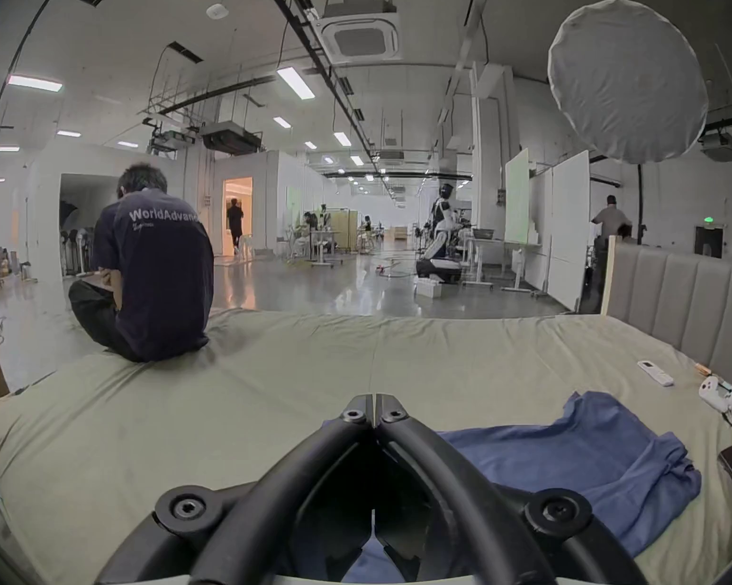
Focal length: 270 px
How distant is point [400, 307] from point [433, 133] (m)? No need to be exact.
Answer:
About 6.46 m apart.
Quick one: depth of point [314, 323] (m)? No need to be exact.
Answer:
The depth is 0.99 m.
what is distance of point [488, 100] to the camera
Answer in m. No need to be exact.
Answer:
I'd say 4.85 m.
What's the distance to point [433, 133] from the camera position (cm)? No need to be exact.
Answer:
Point [433, 133] sits about 690 cm away.
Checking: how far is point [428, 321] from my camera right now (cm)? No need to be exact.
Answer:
Estimated at 102 cm.
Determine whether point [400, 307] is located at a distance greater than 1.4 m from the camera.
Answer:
yes
